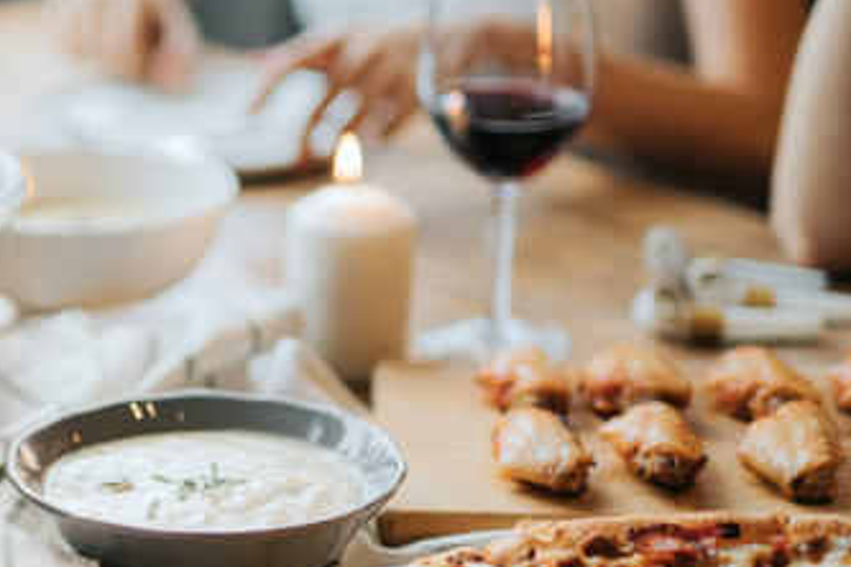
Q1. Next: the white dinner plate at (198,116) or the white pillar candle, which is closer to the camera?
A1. The white pillar candle is closer to the camera.

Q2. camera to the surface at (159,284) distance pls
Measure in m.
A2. Close to 1.28 meters.

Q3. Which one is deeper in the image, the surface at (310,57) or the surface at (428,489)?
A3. The surface at (310,57) is further.

